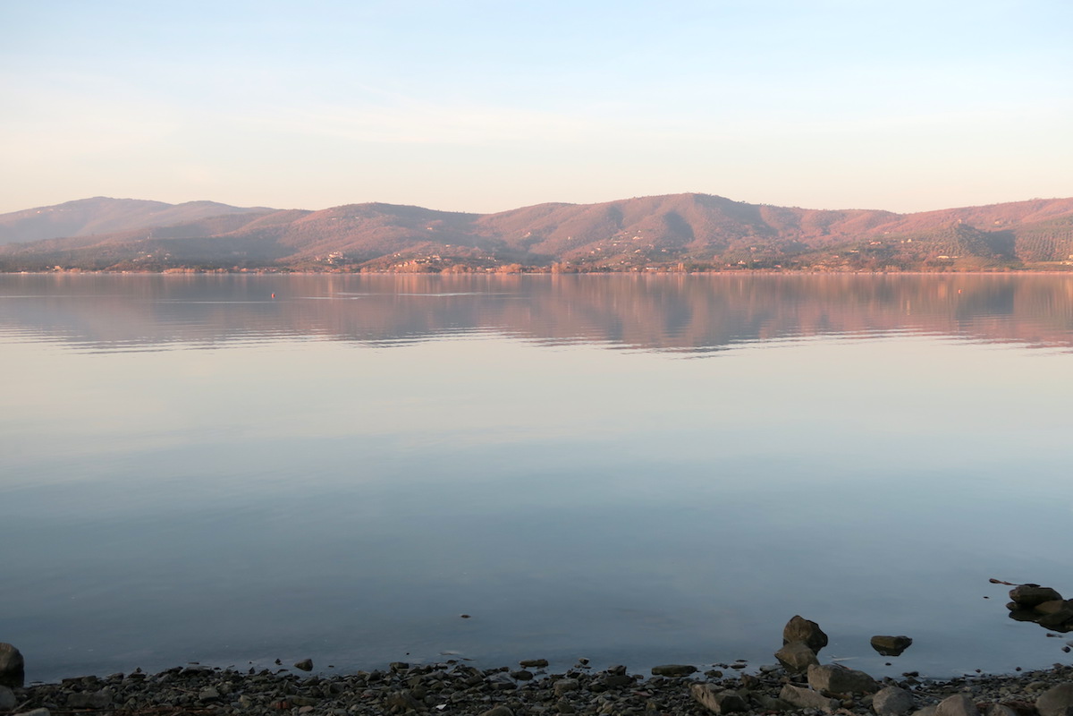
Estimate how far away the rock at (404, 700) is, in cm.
835.2
